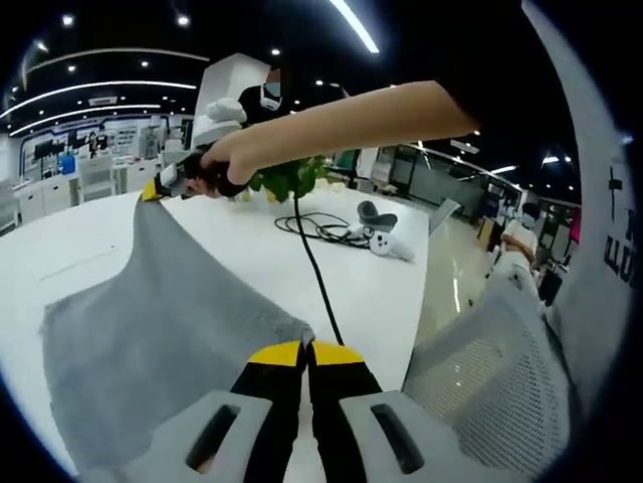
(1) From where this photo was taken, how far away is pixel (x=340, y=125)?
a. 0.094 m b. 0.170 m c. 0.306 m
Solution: b.
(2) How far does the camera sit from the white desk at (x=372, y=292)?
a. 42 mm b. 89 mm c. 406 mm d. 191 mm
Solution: c.
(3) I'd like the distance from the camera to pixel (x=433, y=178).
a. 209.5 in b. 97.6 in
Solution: a.
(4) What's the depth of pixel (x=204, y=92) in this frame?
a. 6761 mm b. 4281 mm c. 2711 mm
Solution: c.
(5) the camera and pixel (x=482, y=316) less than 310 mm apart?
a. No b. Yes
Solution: b.
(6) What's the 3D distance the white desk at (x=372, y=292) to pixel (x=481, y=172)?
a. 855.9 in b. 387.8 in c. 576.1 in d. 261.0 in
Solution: d.
